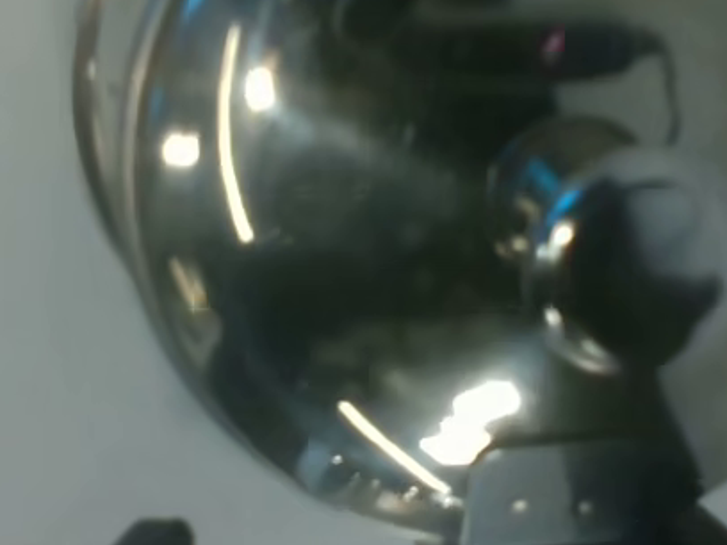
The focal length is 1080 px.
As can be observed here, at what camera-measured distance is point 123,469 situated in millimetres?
199

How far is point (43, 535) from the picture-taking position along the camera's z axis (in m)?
0.197

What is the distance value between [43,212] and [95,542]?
0.061 meters

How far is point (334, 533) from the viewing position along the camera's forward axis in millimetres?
209

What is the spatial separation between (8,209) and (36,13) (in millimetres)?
33

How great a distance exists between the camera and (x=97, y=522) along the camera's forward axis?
0.199m

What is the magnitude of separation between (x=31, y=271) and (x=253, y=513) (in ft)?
0.200

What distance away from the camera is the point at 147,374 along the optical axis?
19.6 cm

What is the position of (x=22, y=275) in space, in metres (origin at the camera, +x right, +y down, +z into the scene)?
(-0.059, 0.000, 0.188)

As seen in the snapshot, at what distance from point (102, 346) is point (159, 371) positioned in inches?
0.43

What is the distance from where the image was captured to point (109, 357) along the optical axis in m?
0.194

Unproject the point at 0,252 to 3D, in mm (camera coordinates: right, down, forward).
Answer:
(-62, -3, 186)

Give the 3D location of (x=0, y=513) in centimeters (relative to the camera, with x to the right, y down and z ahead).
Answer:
(-6.4, 4.3, 19.4)

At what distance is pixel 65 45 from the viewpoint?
0.590 ft

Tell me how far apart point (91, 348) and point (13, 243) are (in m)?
0.023

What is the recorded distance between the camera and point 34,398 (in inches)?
7.57

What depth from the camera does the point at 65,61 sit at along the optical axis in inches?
7.11

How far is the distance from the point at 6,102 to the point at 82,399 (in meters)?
0.053
